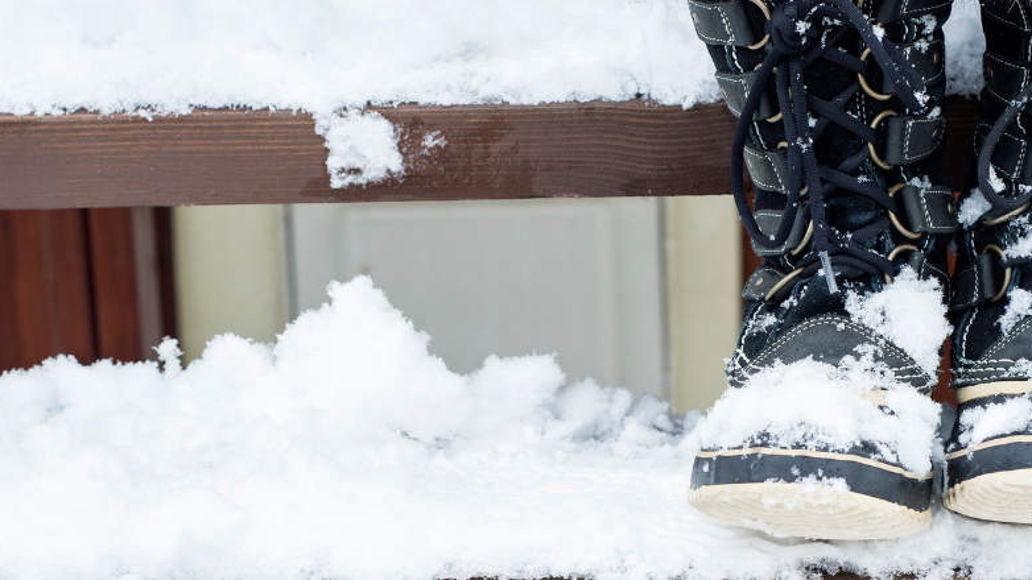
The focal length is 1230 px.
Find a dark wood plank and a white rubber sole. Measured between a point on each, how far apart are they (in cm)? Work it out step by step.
Dark wood plank: at (565, 149), depth: about 70.5 cm
White rubber sole: at (808, 512), depth: about 50.3 cm
Gap across the image: about 19.2 cm
Depth gap = 70.5 - 50.3 = 20.2 cm
Straight-line distance = sqrt(gap across the image^2 + depth gap^2) = sqrt(19.2^2 + 20.2^2) = 27.9 cm
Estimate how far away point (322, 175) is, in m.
0.715
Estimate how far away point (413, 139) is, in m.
0.705
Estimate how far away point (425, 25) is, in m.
0.704
